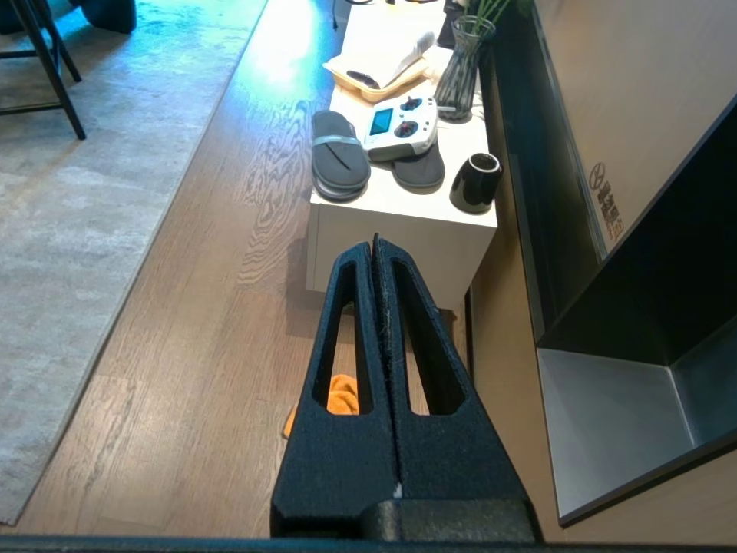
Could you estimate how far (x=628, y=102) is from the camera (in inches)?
28.96

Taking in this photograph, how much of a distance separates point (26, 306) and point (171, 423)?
1.685ft

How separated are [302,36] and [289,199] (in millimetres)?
1060

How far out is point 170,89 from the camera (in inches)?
72.07

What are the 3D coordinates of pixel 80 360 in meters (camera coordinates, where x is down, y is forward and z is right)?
(0.199, 1.123, -0.688)

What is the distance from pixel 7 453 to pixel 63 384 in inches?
6.87

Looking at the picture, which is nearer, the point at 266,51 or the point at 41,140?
the point at 41,140

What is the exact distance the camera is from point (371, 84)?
1200 mm

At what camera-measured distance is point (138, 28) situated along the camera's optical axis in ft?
6.79

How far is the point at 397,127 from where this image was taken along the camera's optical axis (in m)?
1.06

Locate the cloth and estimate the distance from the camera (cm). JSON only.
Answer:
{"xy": [343, 400], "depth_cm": 115.8}

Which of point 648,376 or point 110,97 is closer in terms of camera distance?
point 648,376

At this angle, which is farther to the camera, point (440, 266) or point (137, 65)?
point (137, 65)

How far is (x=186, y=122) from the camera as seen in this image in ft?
5.63

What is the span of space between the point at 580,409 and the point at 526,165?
52.5 cm

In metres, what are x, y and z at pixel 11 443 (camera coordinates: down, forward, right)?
(0.354, 0.983, -0.756)

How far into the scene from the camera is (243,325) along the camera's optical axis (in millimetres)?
1249

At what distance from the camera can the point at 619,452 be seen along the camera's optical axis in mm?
775
